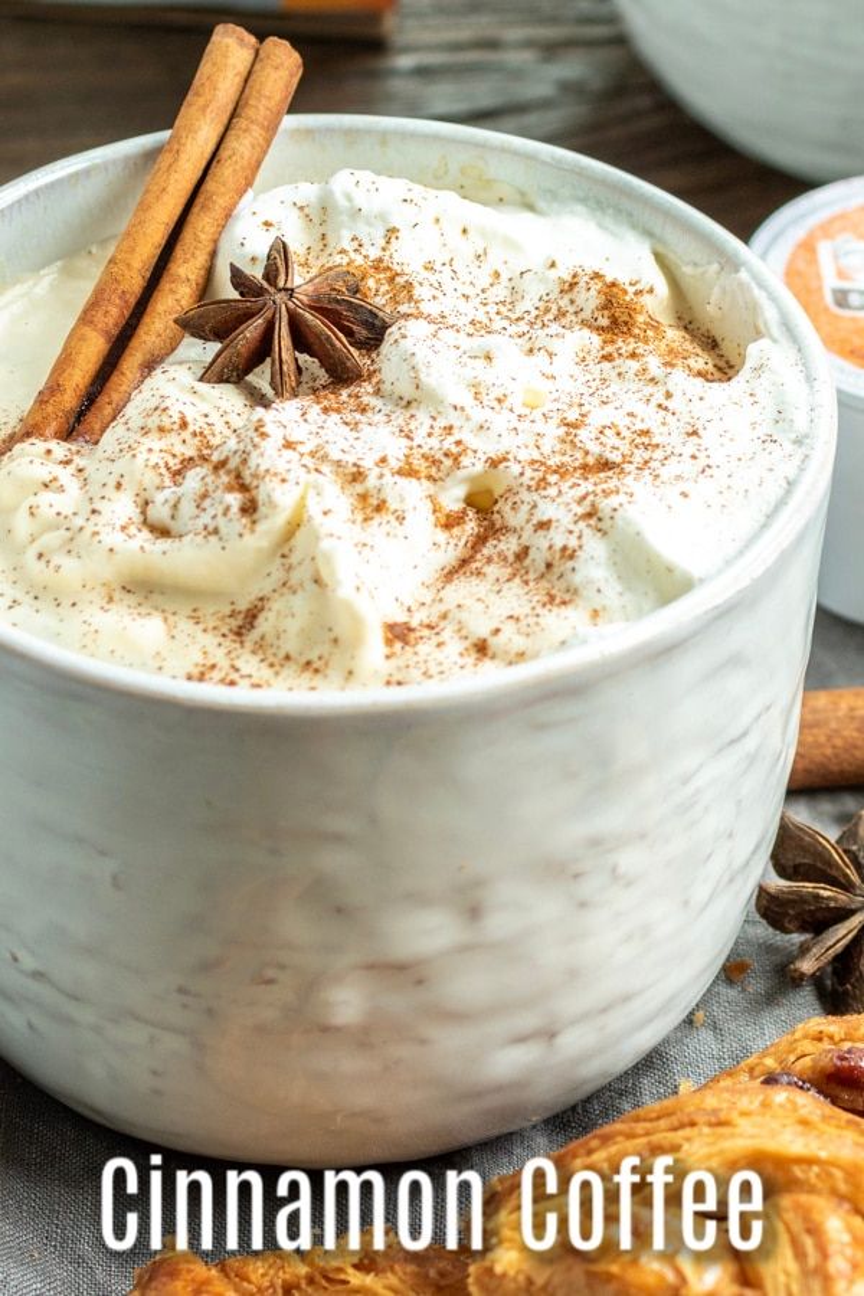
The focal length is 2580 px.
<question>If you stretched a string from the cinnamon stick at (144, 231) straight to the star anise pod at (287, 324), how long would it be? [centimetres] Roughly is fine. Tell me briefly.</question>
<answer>It's about 3 centimeters.</answer>
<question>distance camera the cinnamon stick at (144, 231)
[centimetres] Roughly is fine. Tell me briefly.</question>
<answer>Estimated at 33 centimeters.</answer>
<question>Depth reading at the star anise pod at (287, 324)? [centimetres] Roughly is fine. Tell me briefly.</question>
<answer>31 centimeters.</answer>
